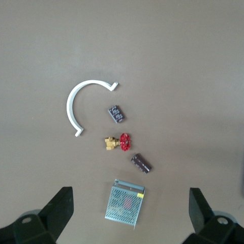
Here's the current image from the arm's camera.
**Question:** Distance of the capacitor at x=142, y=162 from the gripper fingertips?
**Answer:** 43.0 cm

